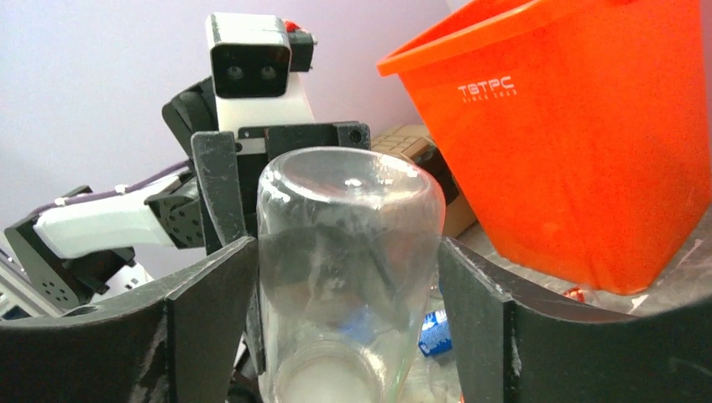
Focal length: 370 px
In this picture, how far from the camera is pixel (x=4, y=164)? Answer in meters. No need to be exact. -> 0.64 metres
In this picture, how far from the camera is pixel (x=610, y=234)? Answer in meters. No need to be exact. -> 0.41 metres
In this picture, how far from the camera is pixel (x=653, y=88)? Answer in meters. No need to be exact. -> 0.37 metres
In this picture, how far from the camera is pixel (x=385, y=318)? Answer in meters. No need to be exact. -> 0.14 metres
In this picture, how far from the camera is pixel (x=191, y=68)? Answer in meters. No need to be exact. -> 0.71 metres
